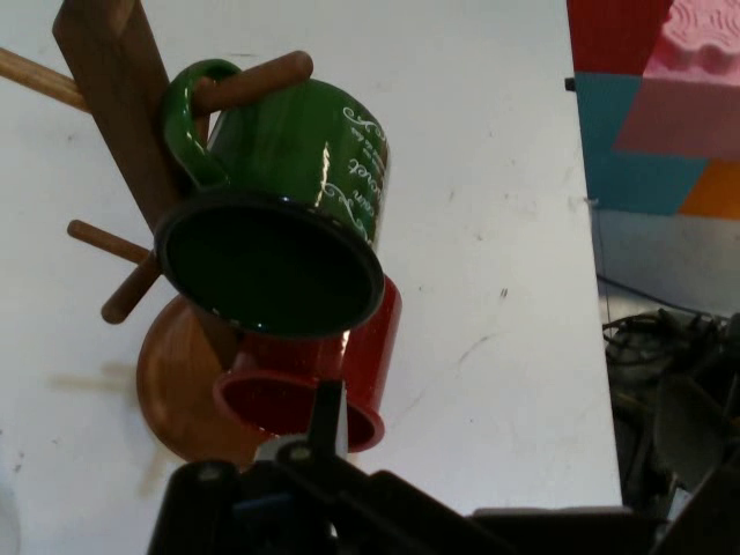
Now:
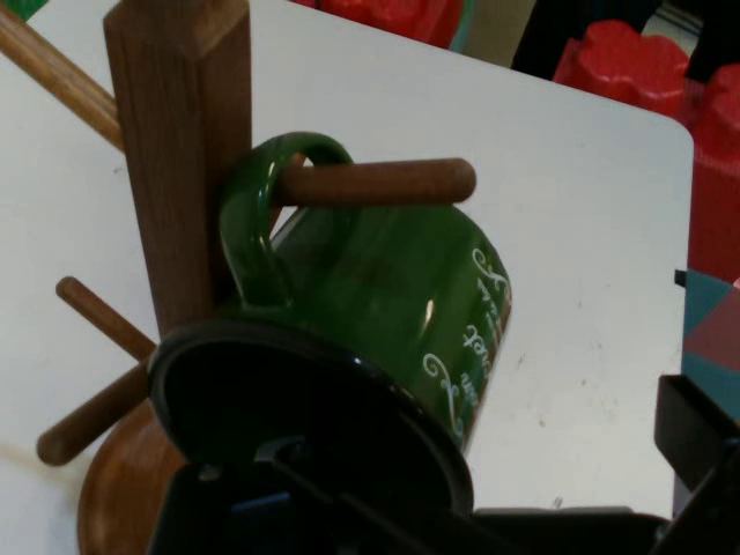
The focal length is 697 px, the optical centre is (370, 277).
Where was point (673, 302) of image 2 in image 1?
[567, 107]
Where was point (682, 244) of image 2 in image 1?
[567, 57]
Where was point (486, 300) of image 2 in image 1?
[360, 140]
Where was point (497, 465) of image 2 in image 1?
[451, 279]
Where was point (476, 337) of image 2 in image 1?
[359, 165]
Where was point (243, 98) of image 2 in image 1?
[152, 53]
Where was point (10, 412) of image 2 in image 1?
[58, 352]
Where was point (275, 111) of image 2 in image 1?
[185, 42]
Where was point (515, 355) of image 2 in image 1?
[446, 191]
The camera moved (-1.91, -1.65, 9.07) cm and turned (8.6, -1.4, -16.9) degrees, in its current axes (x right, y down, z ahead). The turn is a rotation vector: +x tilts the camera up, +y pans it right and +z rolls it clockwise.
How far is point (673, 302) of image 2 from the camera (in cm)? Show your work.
In image 1: (567, 107)
Lens distortion: small
Without the rotation = (567, 107) rotated by (-8.6, 1.4, 16.9) degrees = (607, 278)
Shift in x = 607 - 673 = -66 px
Pixels from centre = 607 - 370 = 237 px
Depth = (focal length * move right - pixels from centre * move ahead) / shift = (697 * (-1.91) - 237 * 9.07) / (-66) = (-1331.27 - 2149.59) / (-66) = -3480.86 / (-66) = 52.7 cm
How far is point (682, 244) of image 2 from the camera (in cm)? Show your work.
In image 1: (567, 57)
Lens distortion: small
Without the rotation = (567, 57) rotated by (-8.6, 1.4, 16.9) degrees = (619, 232)
Shift in x = 619 - 682 = -63 px
Pixels from centre = 619 - 370 = 249 px
Depth = (focal length * move right - pixels from centre * move ahead) / shift = (697 * (-1.91) - 249 * 9.07) / (-63) = (-1331.27 - 2258.43) / (-63) = -3589.7 / (-63) = 57.0 cm
